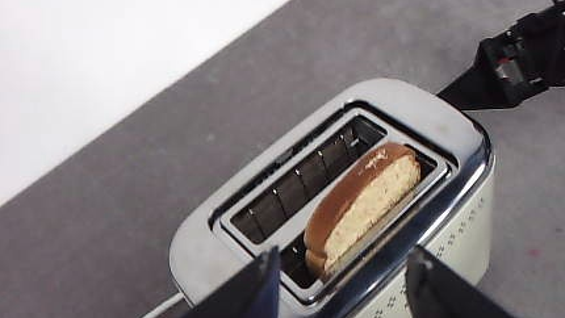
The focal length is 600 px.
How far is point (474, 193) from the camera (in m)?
0.444
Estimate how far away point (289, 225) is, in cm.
43.9
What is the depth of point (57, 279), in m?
0.665
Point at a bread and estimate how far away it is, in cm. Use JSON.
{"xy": [385, 171], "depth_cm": 42.4}
